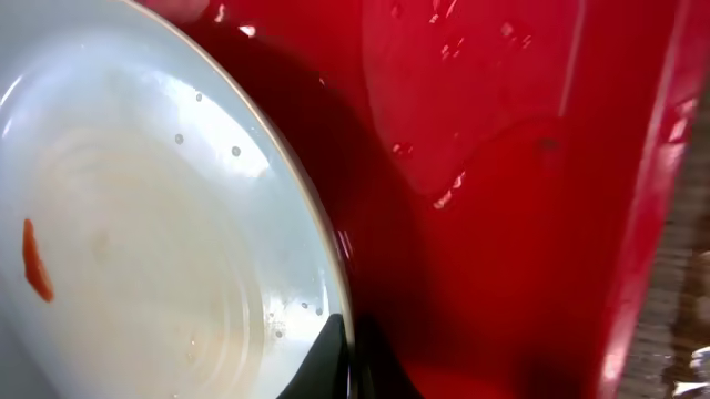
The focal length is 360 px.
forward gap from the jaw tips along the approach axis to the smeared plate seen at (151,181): 1 inch
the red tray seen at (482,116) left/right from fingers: 1 inch to the right
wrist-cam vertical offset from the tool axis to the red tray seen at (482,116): 2 inches up
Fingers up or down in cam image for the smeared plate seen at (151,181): up
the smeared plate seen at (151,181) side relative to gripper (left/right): left
